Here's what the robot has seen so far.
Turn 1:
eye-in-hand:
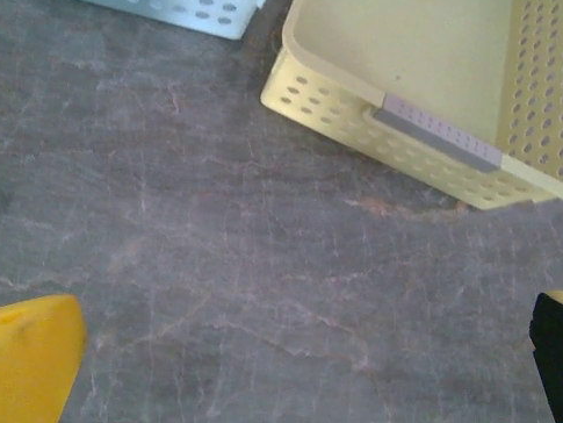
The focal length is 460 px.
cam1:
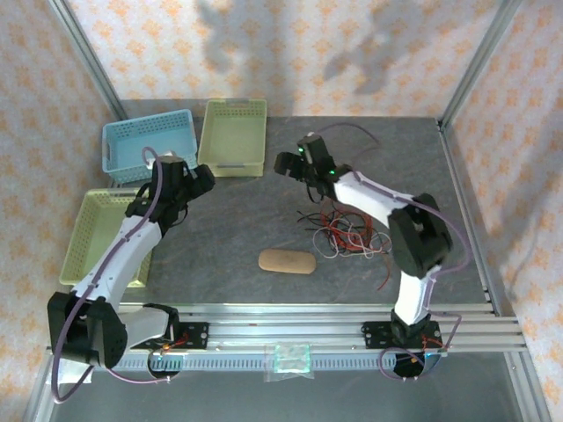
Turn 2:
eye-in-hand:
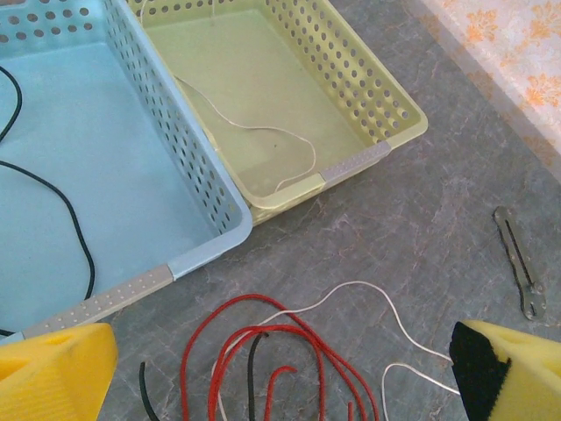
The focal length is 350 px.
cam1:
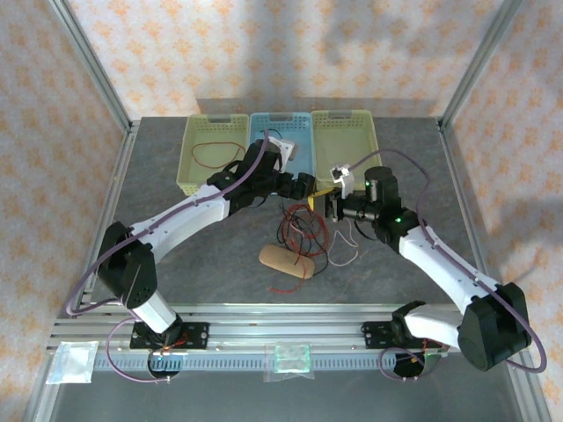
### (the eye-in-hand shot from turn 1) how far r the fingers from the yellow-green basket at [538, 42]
37.5 centimetres in a straight line.

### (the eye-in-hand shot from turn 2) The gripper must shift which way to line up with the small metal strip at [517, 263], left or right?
Easy: right.

